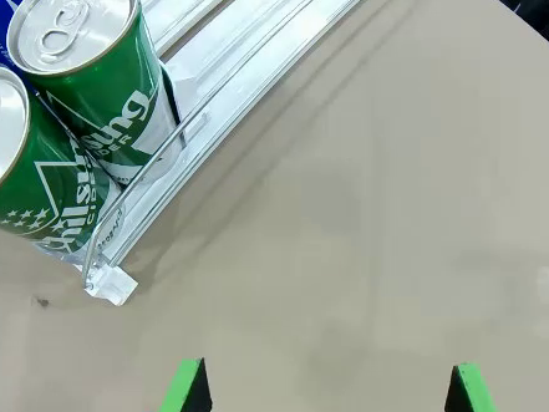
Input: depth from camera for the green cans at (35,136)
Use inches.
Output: 5.5
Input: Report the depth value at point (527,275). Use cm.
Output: 27.2
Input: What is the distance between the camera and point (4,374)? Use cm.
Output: 24.2
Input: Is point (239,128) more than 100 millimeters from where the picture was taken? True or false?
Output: true
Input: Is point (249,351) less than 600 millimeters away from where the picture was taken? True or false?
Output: true
